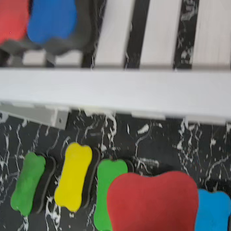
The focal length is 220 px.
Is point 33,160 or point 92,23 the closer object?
point 92,23

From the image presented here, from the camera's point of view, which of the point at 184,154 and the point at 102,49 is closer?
the point at 102,49

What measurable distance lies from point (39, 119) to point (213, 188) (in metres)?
0.219

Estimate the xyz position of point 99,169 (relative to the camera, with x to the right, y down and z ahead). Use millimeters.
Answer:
(-16, 59, 260)

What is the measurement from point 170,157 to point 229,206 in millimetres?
79

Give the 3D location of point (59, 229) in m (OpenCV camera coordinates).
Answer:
(-0.069, 0.136, 0.293)

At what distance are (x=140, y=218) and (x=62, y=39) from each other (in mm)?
104

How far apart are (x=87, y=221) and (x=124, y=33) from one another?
0.218m

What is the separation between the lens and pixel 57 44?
14.5 centimetres

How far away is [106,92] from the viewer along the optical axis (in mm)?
129

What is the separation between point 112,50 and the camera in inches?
5.66

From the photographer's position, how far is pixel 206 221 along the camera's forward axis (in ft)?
0.629

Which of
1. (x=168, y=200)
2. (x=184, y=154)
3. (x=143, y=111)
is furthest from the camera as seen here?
(x=184, y=154)

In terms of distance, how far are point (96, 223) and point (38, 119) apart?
13.6cm

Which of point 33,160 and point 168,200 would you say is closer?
point 168,200

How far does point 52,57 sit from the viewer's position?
163 millimetres

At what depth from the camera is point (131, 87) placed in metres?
0.121

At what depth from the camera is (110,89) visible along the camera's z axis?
0.419 feet

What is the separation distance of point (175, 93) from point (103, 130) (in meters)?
0.193

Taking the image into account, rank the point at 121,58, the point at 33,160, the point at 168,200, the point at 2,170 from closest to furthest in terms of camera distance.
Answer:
the point at 168,200
the point at 121,58
the point at 33,160
the point at 2,170

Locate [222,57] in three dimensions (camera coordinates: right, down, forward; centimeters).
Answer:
(5.6, -2.8, 10.7)

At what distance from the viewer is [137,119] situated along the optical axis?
0.273 metres
